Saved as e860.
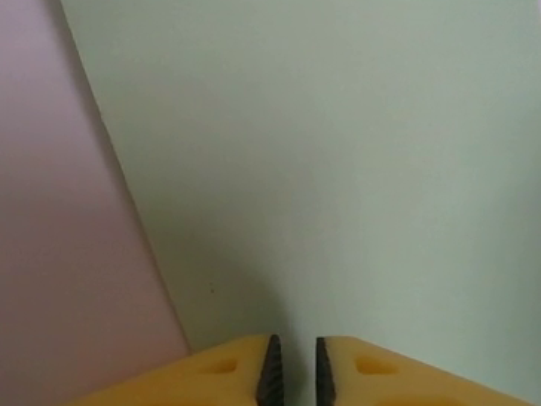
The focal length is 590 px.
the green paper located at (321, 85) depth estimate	0.101 meters
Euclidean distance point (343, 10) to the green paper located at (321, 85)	0.015 meters
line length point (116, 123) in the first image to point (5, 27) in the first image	0.019 meters
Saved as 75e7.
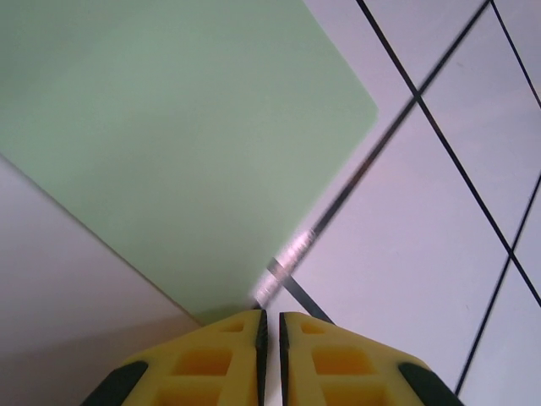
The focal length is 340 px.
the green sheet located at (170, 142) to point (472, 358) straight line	0.157 meters
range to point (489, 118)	0.173 meters
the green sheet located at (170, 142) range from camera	0.088 meters
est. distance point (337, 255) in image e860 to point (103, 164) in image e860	0.043 meters
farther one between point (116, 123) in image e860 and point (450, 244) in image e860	point (450, 244) in image e860
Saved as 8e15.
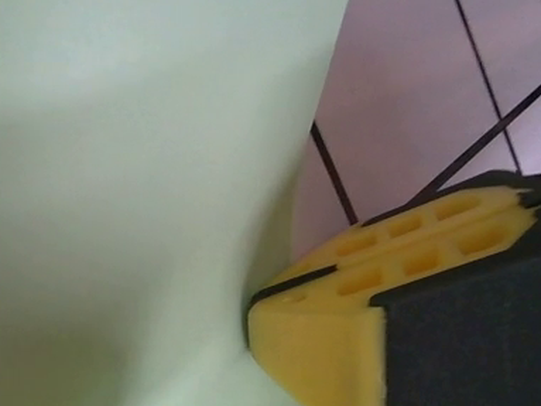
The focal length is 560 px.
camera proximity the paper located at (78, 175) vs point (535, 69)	the paper located at (78, 175)
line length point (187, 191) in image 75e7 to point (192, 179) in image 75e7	0.004 meters
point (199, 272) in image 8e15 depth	0.128 meters
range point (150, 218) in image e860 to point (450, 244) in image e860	0.061 meters
